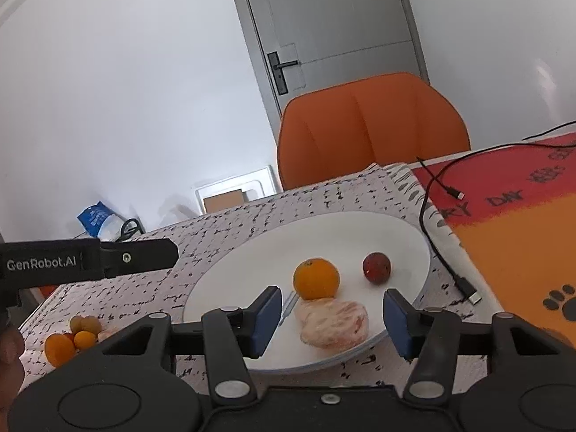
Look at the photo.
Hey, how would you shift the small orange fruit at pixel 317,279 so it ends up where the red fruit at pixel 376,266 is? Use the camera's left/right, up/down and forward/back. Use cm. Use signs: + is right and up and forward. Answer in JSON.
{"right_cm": 4.8, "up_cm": 1.0, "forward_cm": 0.5}
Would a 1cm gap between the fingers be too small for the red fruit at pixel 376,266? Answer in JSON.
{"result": true}
